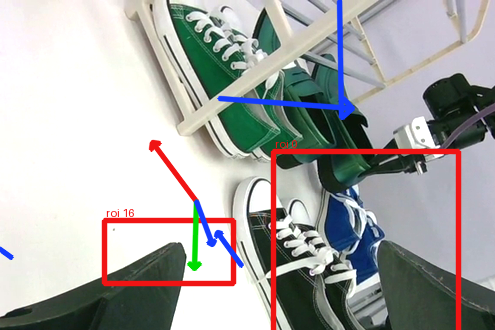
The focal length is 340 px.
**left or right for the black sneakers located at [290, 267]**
Right.

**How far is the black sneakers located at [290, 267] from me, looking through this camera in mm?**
444mm.

